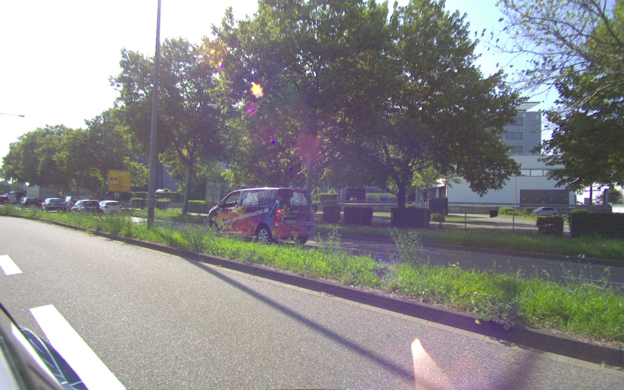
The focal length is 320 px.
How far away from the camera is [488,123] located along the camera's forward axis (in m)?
21.6

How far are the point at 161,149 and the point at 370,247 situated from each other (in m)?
18.6

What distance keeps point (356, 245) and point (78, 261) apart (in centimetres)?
831

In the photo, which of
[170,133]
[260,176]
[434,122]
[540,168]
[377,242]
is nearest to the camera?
[377,242]

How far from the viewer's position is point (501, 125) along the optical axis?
2138cm

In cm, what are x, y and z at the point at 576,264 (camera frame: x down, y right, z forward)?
(183, 721, 868)

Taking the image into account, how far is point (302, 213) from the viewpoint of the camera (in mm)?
9742

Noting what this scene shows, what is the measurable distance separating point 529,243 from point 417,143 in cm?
795

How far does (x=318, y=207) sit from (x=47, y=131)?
78.0 metres

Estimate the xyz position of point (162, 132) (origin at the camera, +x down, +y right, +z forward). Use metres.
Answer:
(-4.59, -11.06, 24.74)

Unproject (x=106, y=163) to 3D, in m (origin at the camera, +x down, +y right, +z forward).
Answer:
(-4.03, -27.58, 44.60)

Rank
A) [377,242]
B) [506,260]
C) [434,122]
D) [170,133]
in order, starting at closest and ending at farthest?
[506,260]
[377,242]
[434,122]
[170,133]

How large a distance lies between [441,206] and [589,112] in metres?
30.0

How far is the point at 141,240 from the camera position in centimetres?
1006

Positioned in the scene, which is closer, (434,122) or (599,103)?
(599,103)

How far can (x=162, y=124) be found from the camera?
25.5 meters

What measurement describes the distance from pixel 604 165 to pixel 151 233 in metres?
23.5

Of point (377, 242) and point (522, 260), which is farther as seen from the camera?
point (377, 242)

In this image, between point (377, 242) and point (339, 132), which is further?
point (339, 132)

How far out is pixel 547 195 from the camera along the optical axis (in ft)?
205

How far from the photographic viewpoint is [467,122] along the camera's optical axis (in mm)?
19416

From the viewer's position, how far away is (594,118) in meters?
17.9

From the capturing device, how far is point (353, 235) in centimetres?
1436
